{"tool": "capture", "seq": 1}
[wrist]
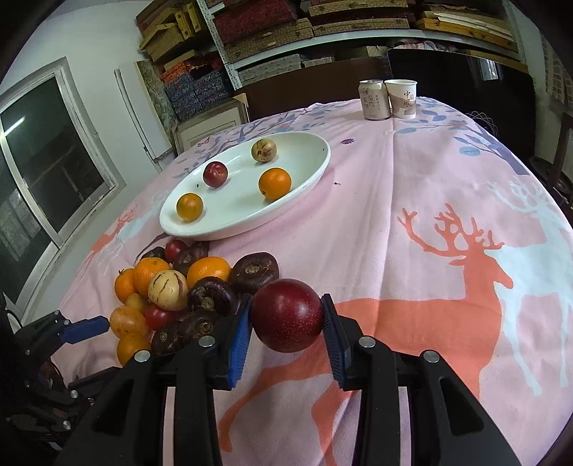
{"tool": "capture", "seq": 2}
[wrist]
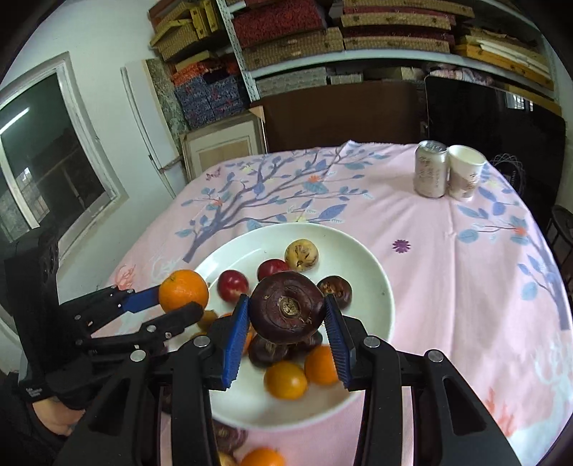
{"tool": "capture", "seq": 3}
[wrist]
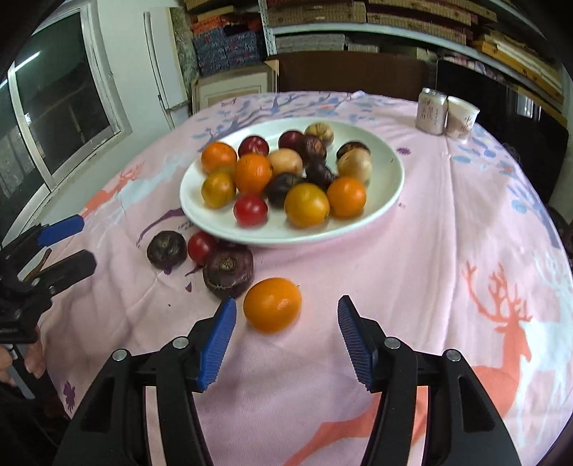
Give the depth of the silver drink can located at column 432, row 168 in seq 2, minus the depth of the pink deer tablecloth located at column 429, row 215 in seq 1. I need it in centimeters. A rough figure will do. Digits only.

12

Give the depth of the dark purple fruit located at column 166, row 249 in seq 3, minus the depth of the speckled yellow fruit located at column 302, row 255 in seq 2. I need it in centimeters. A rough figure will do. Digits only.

-7

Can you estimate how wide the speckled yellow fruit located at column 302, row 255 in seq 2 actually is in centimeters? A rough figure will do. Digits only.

4

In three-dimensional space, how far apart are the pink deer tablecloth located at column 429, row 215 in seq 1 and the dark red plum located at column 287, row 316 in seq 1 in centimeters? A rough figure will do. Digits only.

17

